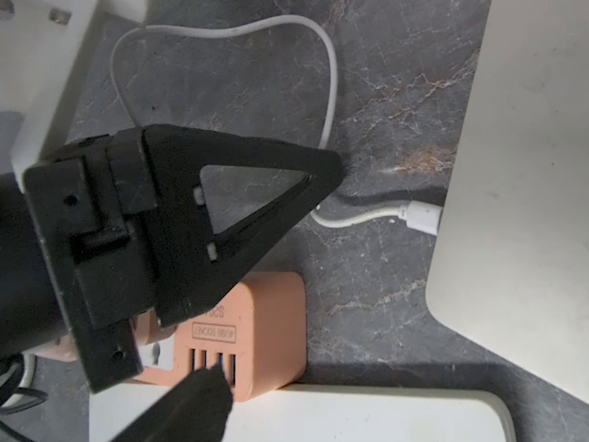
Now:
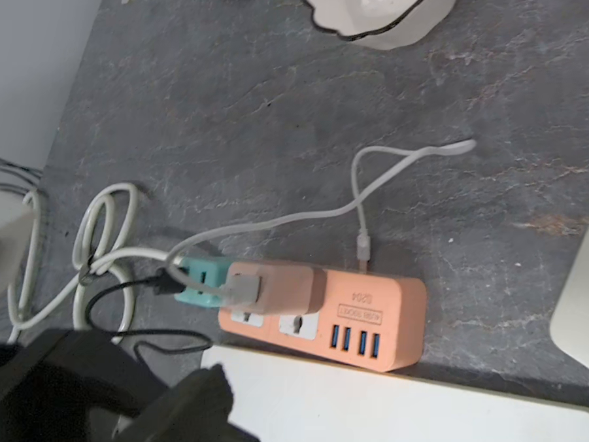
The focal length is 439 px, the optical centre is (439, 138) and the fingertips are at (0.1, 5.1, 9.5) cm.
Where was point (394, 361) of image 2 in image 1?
[254, 384]
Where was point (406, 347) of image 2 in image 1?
[277, 358]
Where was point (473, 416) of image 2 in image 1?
[360, 426]
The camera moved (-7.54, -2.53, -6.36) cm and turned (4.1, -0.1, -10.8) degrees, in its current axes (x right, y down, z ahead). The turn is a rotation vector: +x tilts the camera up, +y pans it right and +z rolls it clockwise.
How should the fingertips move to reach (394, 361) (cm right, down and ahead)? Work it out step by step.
Same point in image 1: (254, 384)
Lens distortion: small
Without the rotation = (254, 384) rotated by (-4.1, 0.1, 10.8) degrees = (200, 385)
Shift in x = 200 - 394 = -194 px
Pixels from centre = 200 - 439 = -239 px
Depth = (focal length * move right - pixels from centre * move ahead) / shift = (439 * (-7.54) - (-239) * (-6.36)) / (-194) = (-3310.06 - 1520.04) / (-194) = -4830.1 / (-194) = 24.9 cm
Right of the camera ~ -2.5 cm
Down from the camera ~ 11.8 cm
Offset = (right, down, depth) - fingertips = (-2.5, 11.8, 24.9) - (0.1, 5.1, 9.5) = (-2.6, 6.7, 15.4) cm
Would closing now pinch that exact spot? no
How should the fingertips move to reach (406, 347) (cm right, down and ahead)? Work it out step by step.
Same point in image 1: (277, 358)
Lens distortion: small
Without the rotation = (277, 358) rotated by (-4.1, 0.1, 10.8) degrees = (229, 362)
Shift in x = 229 - 406 = -177 px
Pixels from centre = 229 - 439 = -210 px
Depth = (focal length * move right - pixels from centre * move ahead) / shift = (439 * (-7.54) - (-210) * (-6.36)) / (-177) = (-3310.06 - 1335.6) / (-177) = -4645.66 / (-177) = 26.2 cm
Right of the camera ~ -1.9 cm
Down from the camera ~ 11.7 cm
Offset = (right, down, depth) - fingertips = (-1.9, 11.7, 26.2) - (0.1, 5.1, 9.5) = (-2.0, 6.6, 16.7) cm
Would closing now pinch that exact spot? no
